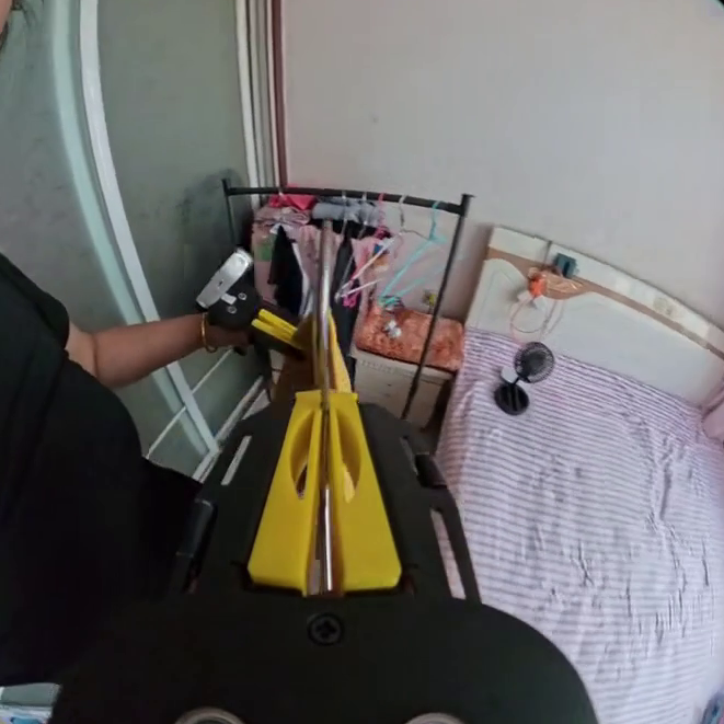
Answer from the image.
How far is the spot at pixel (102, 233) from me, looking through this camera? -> ~65.7 cm
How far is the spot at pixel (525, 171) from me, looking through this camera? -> ~109.4 cm
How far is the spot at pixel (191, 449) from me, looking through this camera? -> ~126.8 cm
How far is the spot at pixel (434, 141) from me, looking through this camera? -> ~113.2 cm
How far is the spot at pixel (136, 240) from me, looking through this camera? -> ~80.0 cm
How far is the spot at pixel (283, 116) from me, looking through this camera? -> ~117.2 cm
